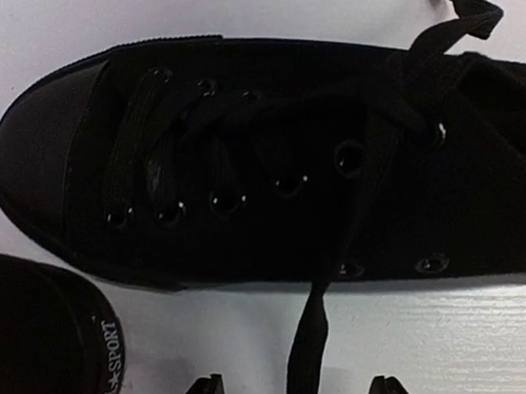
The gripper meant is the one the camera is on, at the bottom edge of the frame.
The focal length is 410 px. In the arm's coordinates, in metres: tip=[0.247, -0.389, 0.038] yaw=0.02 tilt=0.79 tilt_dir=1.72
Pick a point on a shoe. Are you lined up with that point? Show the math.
Shoe: at (24, 352)
Where the gripper would land if lowered straight down: (314, 378)
Offset right in the picture ≈ -0.073 m
Offset up in the picture ≈ 0.003 m
Picture right, in the arm's axes = (cos(yaw), sin(yaw)) = (cos(0.02), sin(0.02)) = (1.000, 0.020)
Picture up, in the arm's axes = (-sin(yaw), cos(yaw)) = (-0.020, 1.000)
Move = offset right × picture right + offset up × picture up = -0.073 × (1.000, 0.020) + 0.003 × (-0.020, 1.000) = (-0.073, 0.002) m
Target = tip + move = (0.247, -0.389) + (-0.073, 0.002) = (0.174, -0.387) m
Distance to move = √((-0.073)² + 0.002²) = 0.073 m
Lined up (within 0.02 m)? 0.073 ≥ 0.02, so no
